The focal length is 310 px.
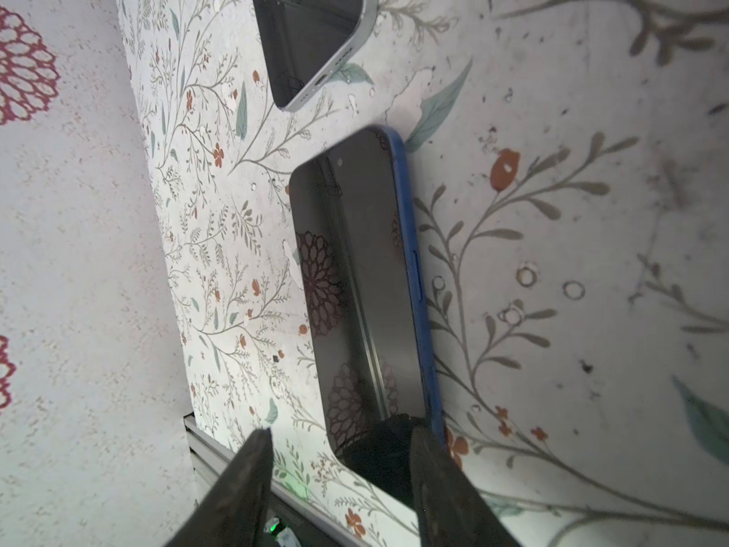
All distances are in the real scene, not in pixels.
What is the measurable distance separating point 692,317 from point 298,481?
9.24 inches

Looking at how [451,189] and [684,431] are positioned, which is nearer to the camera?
[684,431]

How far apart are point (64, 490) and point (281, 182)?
0.466 metres

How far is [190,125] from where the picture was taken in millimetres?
285

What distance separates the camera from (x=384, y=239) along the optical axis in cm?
12.1

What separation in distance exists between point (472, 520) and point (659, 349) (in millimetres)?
56

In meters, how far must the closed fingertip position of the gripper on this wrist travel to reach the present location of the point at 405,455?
0.047

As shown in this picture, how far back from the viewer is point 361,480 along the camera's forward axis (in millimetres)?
165

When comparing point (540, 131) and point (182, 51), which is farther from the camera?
point (182, 51)

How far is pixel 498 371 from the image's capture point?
0.337 feet

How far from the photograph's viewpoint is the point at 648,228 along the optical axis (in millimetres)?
74

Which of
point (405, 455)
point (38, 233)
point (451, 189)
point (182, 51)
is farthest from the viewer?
point (38, 233)

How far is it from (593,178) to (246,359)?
25.8 centimetres

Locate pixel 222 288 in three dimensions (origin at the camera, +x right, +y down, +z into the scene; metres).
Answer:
(-0.135, 0.013, 0.281)

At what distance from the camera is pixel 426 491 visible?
0.087 metres

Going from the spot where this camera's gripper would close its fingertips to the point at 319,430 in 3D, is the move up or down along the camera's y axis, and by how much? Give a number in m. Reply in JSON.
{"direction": "down", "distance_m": 0.041}

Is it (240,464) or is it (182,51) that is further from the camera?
(182,51)

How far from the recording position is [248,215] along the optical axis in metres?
0.222

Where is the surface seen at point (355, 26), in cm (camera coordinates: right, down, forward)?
(-0.4, -8.9, 11.7)

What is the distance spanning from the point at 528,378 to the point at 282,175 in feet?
0.511

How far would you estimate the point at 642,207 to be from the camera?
74 millimetres

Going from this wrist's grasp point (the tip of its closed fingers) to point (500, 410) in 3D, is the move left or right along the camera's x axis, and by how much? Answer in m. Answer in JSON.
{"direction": "right", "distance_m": 0.050}

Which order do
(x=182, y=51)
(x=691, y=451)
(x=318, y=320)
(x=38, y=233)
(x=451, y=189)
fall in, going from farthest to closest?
1. (x=38, y=233)
2. (x=182, y=51)
3. (x=318, y=320)
4. (x=451, y=189)
5. (x=691, y=451)

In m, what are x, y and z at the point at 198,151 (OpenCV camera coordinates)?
(-0.158, -0.108, 0.279)

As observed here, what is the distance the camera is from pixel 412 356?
12.1 centimetres

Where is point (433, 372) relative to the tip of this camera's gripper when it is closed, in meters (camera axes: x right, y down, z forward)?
(0.032, -0.014, 0.025)

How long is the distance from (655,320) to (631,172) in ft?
0.106
